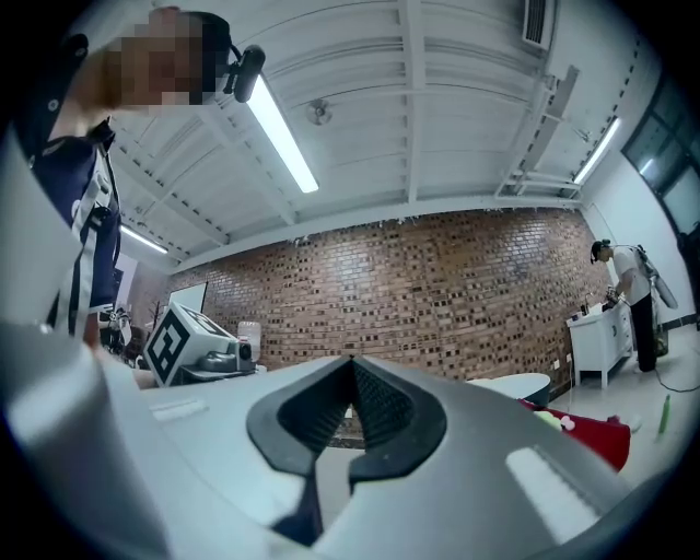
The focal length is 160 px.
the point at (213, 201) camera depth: 1.79 m.
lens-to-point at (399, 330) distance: 1.48 m.
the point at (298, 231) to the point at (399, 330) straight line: 1.78 m.
